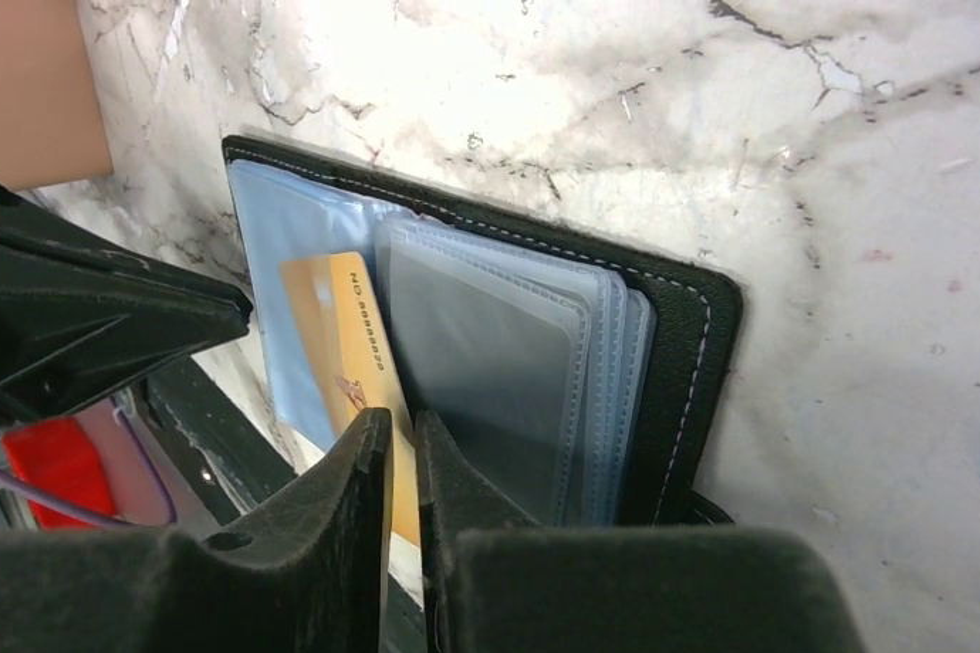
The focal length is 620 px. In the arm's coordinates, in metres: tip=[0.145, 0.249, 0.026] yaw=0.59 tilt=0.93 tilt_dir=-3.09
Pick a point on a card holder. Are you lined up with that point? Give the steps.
Card holder: pixel (690, 294)
Where the gripper would land if lowered straight down: (448, 401)
Offset right in the picture ≈ 0.059 m
Offset up in the picture ≈ 0.047 m
Picture right, in the arm's axes = (cos(yaw), sin(yaw)) = (cos(0.59), sin(0.59)) = (0.831, 0.556)
Picture up, in the arm's axes = (-sin(yaw), cos(yaw)) = (-0.556, 0.831)
Move = offset right × picture right + offset up × picture up = 0.059 × (0.831, 0.556) + 0.047 × (-0.556, 0.831) = (0.023, 0.072) m
New position = tip + move = (0.145, 0.249) + (0.023, 0.072) = (0.168, 0.321) m
Distance to move = √(0.023² + 0.072²) = 0.076 m
Lined up (within 0.02 m)? 0.076 ≥ 0.02, so no
